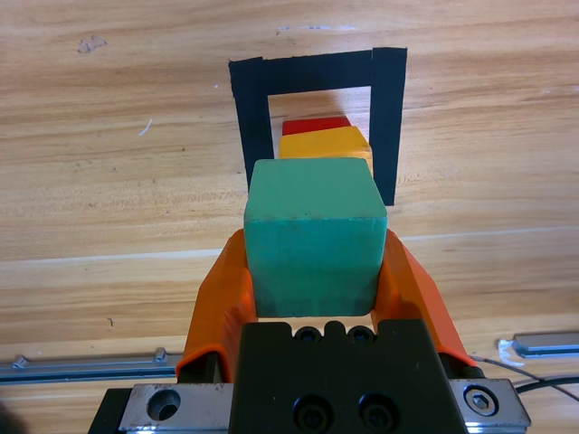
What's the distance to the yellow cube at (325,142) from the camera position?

I'd say 166 mm.

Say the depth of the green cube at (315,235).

It's roughly 101 mm from the lens.

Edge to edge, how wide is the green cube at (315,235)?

About 40 mm.

